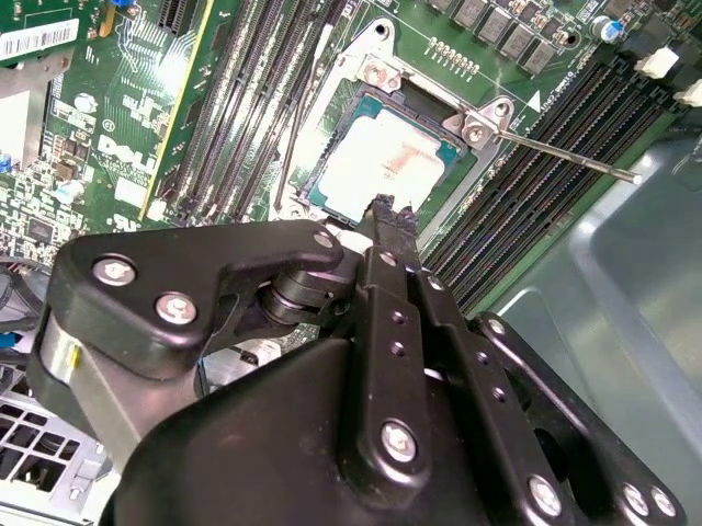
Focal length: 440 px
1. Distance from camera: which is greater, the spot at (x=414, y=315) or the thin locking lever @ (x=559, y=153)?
the thin locking lever @ (x=559, y=153)
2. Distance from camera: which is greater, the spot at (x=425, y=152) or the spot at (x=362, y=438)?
the spot at (x=425, y=152)
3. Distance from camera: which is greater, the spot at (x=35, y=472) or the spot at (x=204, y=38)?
the spot at (x=35, y=472)
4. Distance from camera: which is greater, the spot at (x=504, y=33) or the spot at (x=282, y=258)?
the spot at (x=504, y=33)
